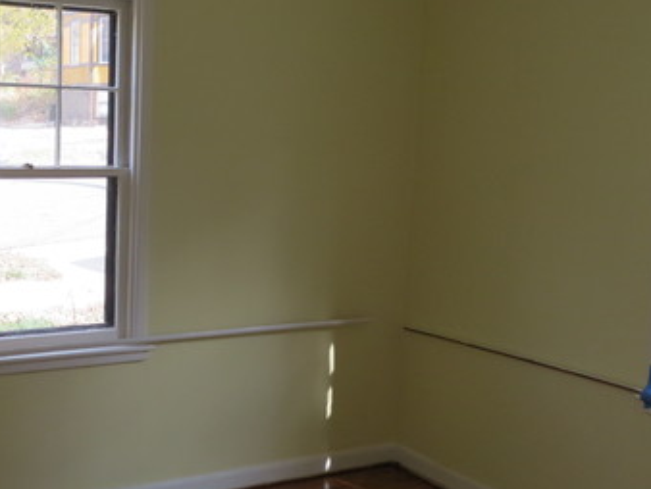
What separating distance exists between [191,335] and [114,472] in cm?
66

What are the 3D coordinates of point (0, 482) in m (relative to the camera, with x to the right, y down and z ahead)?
(-1.27, 0.94, 3.47)

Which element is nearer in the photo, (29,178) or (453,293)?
(29,178)

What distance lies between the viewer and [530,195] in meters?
3.92

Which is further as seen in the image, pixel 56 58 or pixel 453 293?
pixel 453 293

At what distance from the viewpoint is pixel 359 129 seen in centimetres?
426

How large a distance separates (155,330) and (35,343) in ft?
1.68

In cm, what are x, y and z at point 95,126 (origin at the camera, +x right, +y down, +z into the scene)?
(-92, -48, 358)

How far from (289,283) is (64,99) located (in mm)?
1321

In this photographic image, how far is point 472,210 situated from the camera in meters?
4.19

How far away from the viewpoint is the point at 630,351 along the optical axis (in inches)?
141

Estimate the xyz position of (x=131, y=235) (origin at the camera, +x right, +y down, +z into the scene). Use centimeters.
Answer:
(-79, -4, 366)

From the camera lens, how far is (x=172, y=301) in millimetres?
3809

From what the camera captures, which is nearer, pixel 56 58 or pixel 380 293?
pixel 56 58

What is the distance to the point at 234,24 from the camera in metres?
3.81

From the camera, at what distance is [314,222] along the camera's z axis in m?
4.18

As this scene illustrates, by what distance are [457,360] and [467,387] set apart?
130mm

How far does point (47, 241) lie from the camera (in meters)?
3.53

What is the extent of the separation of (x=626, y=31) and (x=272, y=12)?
140 centimetres

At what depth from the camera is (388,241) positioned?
4450 millimetres

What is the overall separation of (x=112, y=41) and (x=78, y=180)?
579 mm
